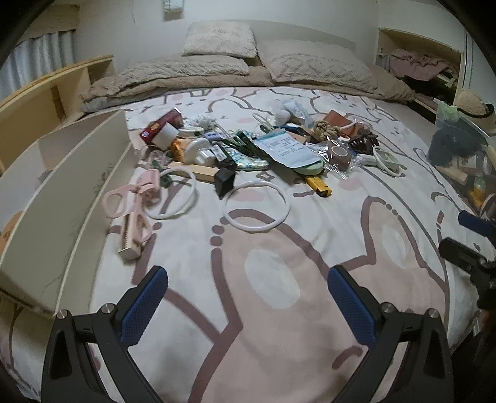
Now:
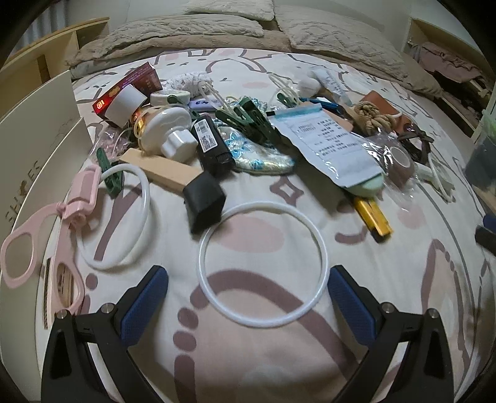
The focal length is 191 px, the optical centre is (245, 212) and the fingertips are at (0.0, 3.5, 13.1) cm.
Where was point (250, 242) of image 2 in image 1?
[248, 198]
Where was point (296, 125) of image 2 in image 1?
[268, 143]
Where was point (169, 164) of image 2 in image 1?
[201, 167]
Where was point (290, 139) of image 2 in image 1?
[265, 150]
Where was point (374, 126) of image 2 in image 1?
[325, 136]
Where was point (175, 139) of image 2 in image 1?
[203, 155]
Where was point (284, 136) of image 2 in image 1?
[262, 149]
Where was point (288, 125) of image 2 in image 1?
[264, 143]
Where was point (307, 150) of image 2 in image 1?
[274, 155]
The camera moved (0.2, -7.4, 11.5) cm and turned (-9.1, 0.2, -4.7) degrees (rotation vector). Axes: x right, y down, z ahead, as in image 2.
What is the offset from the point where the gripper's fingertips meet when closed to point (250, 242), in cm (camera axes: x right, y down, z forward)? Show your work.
Match in image 1: (248, 198)
Lens distortion: small
Without the rotation = (248, 198) rotated by (9.1, -0.2, 4.7) degrees = (250, 167)
Parallax in y = 167 - 242 = -75 px
Pixels from centre = 167 - 212 = -45 px
Depth = (focal length × move down - pixels from centre × move ahead) / parallax = (191 × (-7.4) - (-45) × 11.5) / (-75) = (-1413.4 - (-517.5)) / (-75) = -895.9 / (-75) = 11.9 cm
Right of the camera = (x - centre x) × depth / focal length = (250 - 245) × 11.9 / 191 = 0.3 cm
Down from the camera = (y - centre y) × depth / focal length = (242 - 212) × 11.9 / 191 = 1.9 cm
Offset = (right, down, depth) - fingertips = (0.3, 1.9, 11.9) - (0.0, 3.5, 13.1) = (0.3, -1.6, -1.2) cm
Would closing now pinch that exact spot? no
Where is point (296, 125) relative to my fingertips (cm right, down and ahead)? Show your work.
Match in image 1: (268, 143)
Lens distortion: large, but it has little effect on this depth
Without the rotation = (268, 143) rotated by (9.1, -0.2, 4.7) degrees = (276, 109)
Parallax in x = 276 - 296 = -20 px
Pixels from centre = 276 - 245 = 31 px
Depth = (focal length × move right - pixels from centre × move ahead) / parallax = (191 × 0.2 - 31 × 11.5) / (-20) = (38.2 - 356.5) / (-20) = -318.3 / (-20) = 15.9 cm
Right of the camera ≈ 4.7 cm
Down from the camera ≈ -8.1 cm
Offset = (right, down, depth) - fingertips = (4.7, -8.1, 15.9) - (0.0, 3.5, 13.1) = (4.7, -11.6, 2.8) cm
Would closing now pinch that exact spot? no
